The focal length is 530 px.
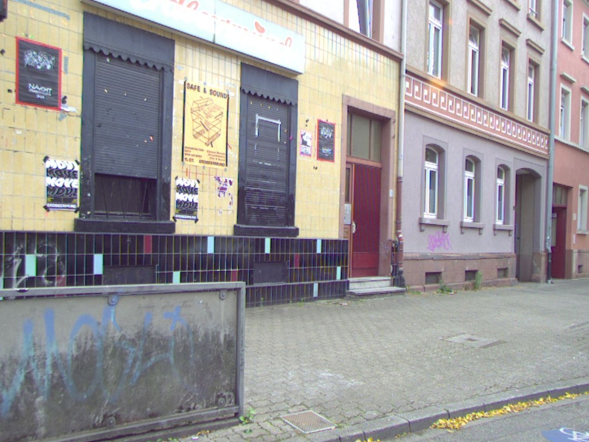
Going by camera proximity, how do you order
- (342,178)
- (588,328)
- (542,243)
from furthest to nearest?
(542,243) → (342,178) → (588,328)

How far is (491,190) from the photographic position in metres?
15.9

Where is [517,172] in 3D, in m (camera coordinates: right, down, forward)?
(6.90, -1.43, 17.45)

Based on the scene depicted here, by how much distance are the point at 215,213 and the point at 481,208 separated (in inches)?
384

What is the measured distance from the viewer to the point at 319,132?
10088 millimetres

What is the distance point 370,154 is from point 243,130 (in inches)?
160

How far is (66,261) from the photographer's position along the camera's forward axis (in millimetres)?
6303

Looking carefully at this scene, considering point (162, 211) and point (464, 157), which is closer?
point (162, 211)

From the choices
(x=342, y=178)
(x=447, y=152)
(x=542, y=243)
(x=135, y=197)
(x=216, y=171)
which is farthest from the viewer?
(x=542, y=243)

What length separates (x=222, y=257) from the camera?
27.0 feet

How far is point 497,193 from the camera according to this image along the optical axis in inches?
642

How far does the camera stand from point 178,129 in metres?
7.71

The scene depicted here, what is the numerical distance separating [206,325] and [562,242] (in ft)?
63.0

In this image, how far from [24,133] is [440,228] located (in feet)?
33.6

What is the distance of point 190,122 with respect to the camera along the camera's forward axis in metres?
7.89

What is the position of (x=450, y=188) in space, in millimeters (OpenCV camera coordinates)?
(3928, -782, 14032)

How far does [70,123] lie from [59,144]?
0.29m

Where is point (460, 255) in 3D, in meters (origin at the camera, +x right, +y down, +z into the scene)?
(4.29, 0.87, 14.39)

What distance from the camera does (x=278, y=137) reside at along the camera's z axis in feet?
30.8

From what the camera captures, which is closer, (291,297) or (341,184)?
(291,297)

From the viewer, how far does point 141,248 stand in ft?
23.3

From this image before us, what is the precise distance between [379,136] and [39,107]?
7929 mm

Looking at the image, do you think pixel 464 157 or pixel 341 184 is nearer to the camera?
pixel 341 184
